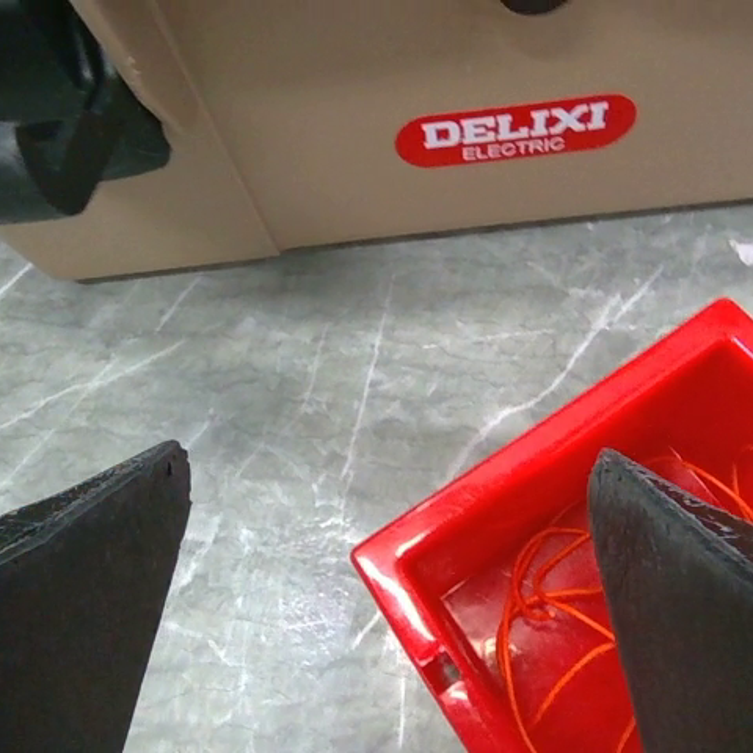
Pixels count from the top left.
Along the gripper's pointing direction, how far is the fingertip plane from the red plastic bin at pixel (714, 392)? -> 4 cm.
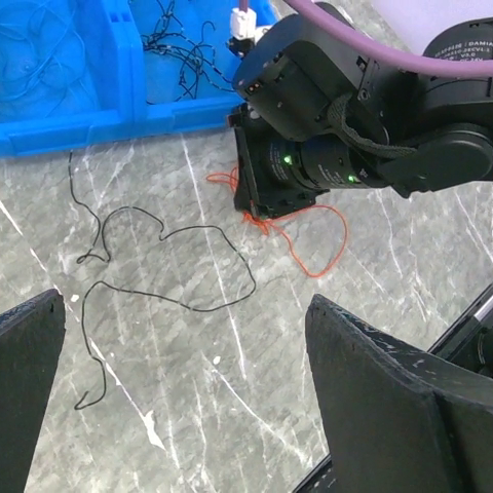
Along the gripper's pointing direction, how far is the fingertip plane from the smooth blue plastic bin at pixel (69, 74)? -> 36 cm.
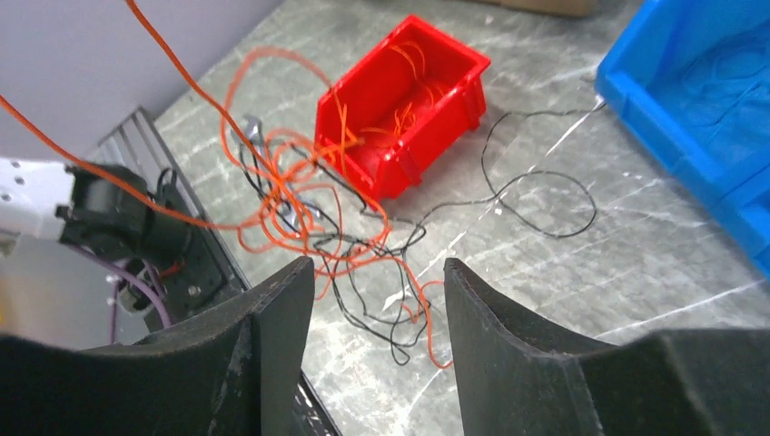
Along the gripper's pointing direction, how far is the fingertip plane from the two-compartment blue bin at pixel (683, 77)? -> 27 cm.
